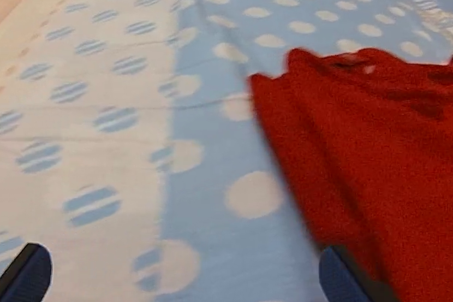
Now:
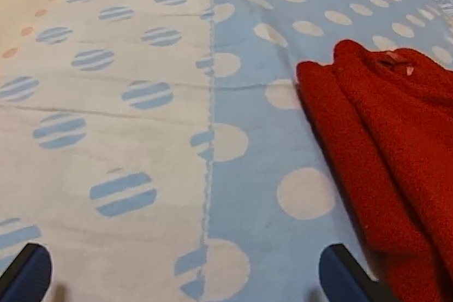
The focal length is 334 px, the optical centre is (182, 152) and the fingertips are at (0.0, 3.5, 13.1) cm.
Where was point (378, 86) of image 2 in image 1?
[331, 89]
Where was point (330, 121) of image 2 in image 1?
[278, 128]
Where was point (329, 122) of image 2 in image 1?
[277, 129]
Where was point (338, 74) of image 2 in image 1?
[288, 83]
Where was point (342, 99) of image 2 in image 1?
[290, 106]
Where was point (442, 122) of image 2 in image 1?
[402, 116]
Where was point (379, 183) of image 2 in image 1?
[323, 182]
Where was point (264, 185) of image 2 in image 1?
[215, 191]
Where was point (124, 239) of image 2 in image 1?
[91, 244]
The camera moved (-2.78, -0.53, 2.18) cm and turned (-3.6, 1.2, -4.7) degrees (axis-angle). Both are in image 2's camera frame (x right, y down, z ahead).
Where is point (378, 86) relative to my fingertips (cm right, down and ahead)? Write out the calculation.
Same point in image 1: (331, 89)
Lens distortion: too large to triangulate
Estimated depth ≈ 19.0 cm
Right of the camera ≈ 12.9 cm
Down from the camera ≈ -4.4 cm
From the fingertips = (right, down, depth) - fingertips = (12.9, -4.4, 19.0) - (0.0, 3.5, 13.1) = (12.9, -7.9, 5.9) cm
Between the fingers? no
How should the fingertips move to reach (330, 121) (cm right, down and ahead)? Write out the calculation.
Same point in image 1: (278, 128)
Lens distortion: too large to triangulate
Estimated depth ≈ 17.1 cm
Right of the camera ≈ 8.2 cm
Down from the camera ≈ -1.7 cm
From the fingertips = (right, down, depth) - fingertips = (8.2, -1.7, 17.1) - (0.0, 3.5, 13.1) = (8.2, -5.2, 4.0) cm
Between the fingers? no
